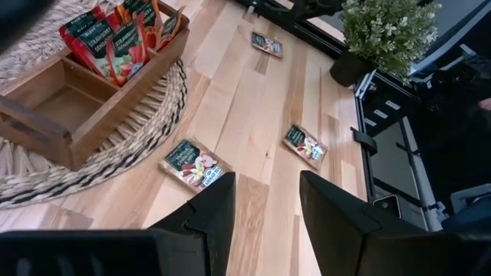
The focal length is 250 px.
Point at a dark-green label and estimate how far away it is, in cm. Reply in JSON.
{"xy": [185, 153], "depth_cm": 31.3}
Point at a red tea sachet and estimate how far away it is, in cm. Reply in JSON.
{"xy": [126, 52], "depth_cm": 26.6}
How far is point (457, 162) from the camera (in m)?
2.017
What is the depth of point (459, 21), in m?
1.871
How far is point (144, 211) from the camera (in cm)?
26.1
